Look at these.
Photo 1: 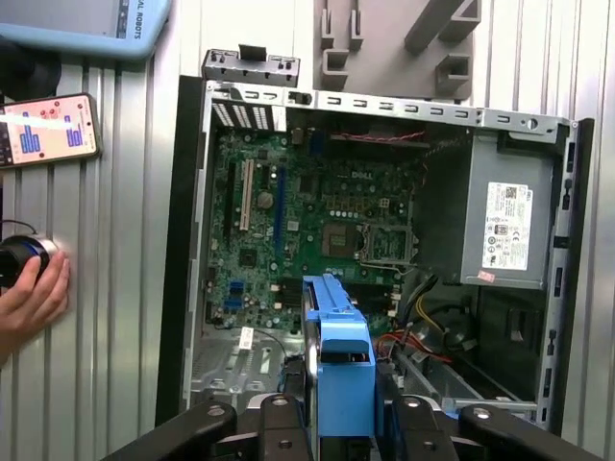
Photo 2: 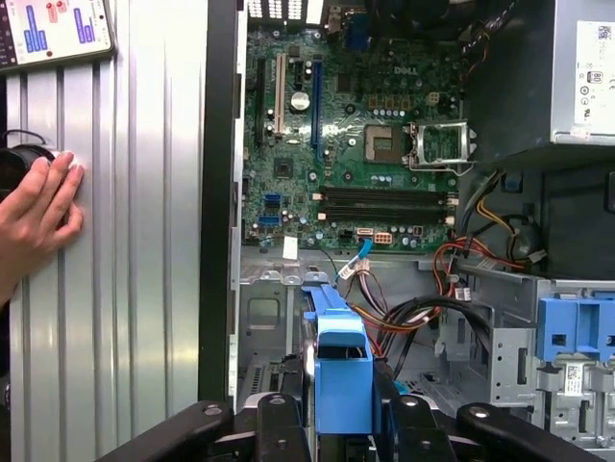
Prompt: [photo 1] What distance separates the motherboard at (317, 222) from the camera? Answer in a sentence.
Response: The estimated depth of the motherboard at (317, 222) from the camera is 481 millimeters.

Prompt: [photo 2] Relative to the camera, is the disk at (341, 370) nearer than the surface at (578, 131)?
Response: yep

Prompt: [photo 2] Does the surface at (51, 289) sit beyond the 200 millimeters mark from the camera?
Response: yep

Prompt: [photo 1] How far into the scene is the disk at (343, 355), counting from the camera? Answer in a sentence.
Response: The depth of the disk at (343, 355) is 140 millimeters.

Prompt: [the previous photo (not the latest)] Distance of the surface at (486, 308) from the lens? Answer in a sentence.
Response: The image puts the surface at (486, 308) at a depth of 485 millimeters.

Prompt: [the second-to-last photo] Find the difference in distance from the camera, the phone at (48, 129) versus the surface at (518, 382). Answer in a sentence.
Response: From the camera, the phone at (48, 129) is more distant than the surface at (518, 382) by 84 millimeters.

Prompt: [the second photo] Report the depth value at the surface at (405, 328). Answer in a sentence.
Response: Measured from the camera, the surface at (405, 328) is 377 millimeters away.

